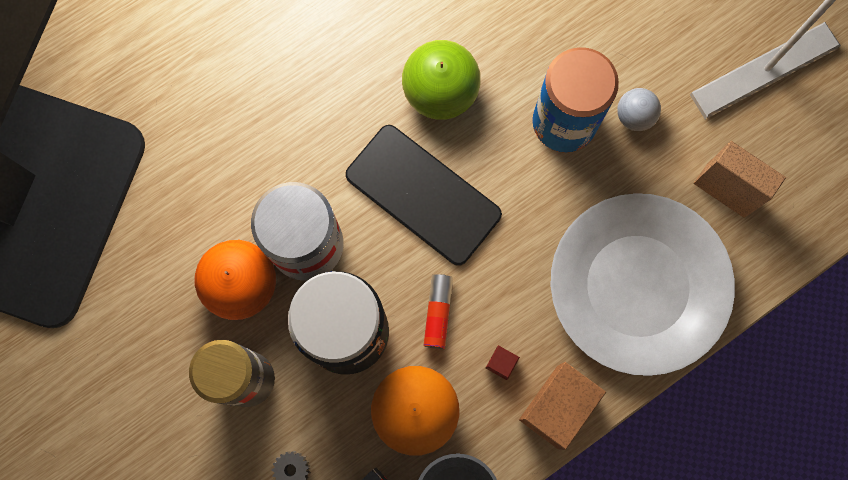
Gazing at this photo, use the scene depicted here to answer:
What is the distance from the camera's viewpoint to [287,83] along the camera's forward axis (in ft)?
3.322

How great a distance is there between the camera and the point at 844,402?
1.669 metres

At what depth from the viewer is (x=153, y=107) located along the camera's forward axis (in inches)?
39.70

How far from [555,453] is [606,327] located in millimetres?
131

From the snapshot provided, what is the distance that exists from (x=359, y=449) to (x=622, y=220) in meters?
0.340

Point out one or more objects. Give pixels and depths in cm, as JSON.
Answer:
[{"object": "box", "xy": [739, 180], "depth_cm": 91.2}]

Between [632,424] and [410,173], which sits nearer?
[410,173]

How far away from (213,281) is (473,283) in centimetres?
25.2

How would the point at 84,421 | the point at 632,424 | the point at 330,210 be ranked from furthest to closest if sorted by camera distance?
the point at 632,424, the point at 84,421, the point at 330,210

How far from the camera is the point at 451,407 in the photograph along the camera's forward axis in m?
0.888

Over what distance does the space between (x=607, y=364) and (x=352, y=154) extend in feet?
1.072

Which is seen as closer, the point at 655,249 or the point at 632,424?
the point at 655,249

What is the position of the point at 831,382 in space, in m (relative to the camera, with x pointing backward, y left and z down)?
(-1.676, -0.694, 0.243)

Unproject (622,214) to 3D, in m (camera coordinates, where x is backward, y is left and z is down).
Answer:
(-0.969, -0.195, -0.025)

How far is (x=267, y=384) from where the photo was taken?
91.2 centimetres

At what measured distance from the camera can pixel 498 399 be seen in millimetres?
950

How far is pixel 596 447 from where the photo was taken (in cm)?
165.7

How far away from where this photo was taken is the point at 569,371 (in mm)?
896
